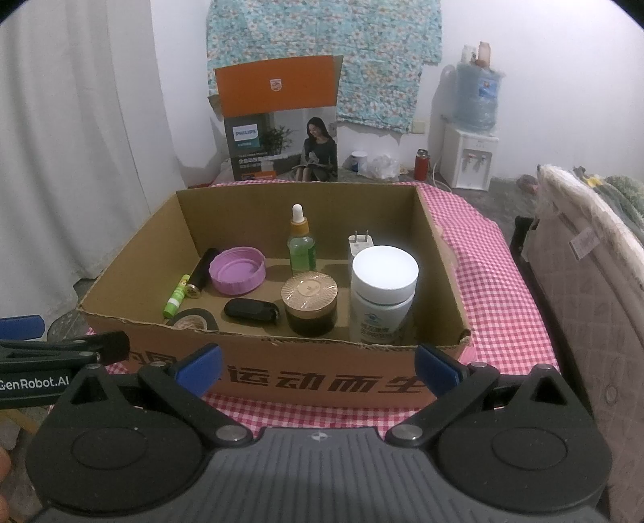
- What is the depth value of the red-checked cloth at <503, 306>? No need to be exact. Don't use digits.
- three hundred twelve millimetres
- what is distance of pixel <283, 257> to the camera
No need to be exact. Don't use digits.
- three hundred ninety-six millimetres
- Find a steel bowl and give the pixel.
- can't see any steel bowl
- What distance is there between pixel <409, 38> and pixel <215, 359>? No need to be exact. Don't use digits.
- one thousand eight hundred eight millimetres
